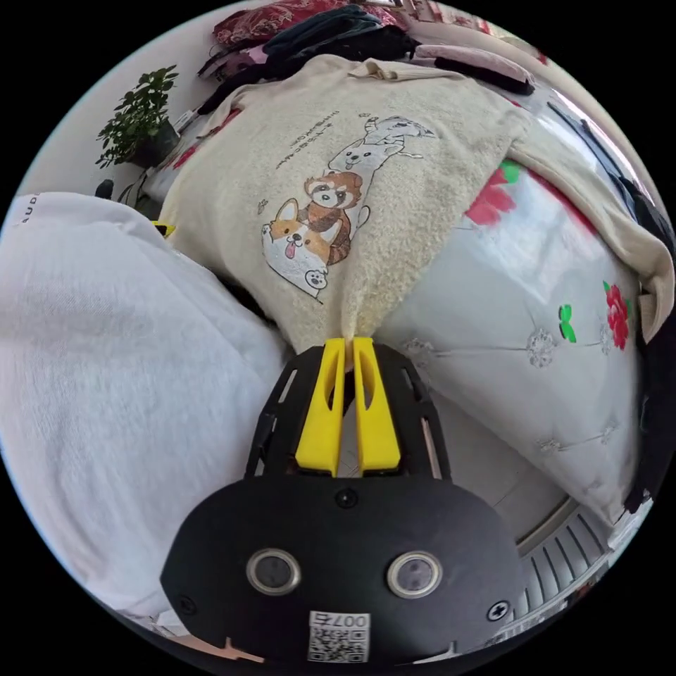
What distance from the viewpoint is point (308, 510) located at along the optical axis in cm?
4.1

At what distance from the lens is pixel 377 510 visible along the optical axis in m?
0.040
